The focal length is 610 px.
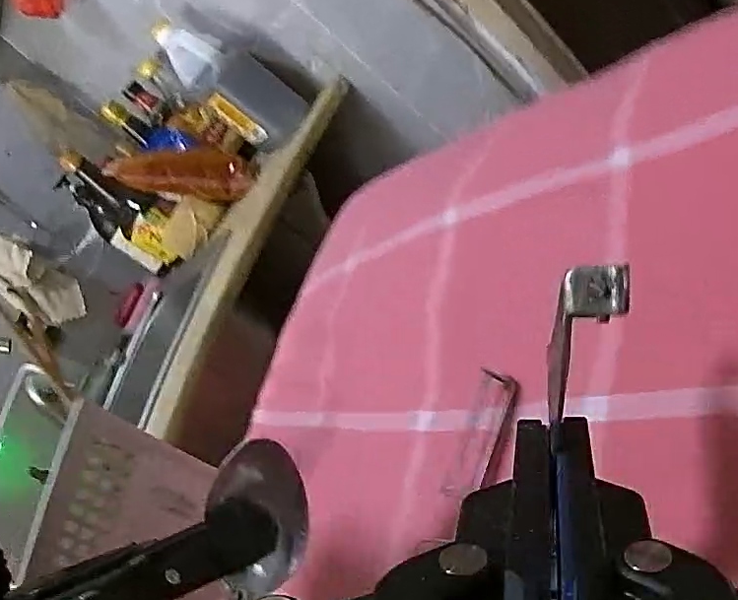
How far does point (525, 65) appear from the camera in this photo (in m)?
0.685

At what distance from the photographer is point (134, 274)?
1.088m

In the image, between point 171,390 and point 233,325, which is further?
point 233,325

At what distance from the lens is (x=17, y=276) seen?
2.958ft

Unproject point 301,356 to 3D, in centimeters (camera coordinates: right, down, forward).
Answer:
(-4.6, 3.7, 40.6)

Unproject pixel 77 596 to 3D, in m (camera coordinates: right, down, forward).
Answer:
(-0.092, 0.085, 0.150)

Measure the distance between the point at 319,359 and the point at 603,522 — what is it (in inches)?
12.02

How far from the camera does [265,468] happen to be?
0.202m

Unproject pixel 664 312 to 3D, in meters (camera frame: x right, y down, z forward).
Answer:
(0.095, 0.005, 0.179)

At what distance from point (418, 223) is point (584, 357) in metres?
0.155

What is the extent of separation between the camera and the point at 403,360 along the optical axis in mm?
301

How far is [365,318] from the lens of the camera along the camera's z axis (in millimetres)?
348

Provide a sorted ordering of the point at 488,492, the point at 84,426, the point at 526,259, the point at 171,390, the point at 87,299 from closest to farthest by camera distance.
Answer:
the point at 488,492, the point at 526,259, the point at 84,426, the point at 171,390, the point at 87,299

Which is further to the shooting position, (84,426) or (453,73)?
(453,73)

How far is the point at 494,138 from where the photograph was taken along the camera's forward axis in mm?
325

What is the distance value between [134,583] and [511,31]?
67.3 centimetres

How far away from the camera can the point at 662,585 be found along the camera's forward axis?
0.214 ft

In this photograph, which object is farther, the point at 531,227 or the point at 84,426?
the point at 84,426

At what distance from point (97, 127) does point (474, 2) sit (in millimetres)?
788

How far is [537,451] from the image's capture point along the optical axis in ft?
0.344

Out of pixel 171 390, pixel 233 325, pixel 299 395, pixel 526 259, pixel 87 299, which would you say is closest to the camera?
pixel 526 259

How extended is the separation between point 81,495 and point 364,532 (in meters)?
0.147

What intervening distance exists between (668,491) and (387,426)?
159 mm
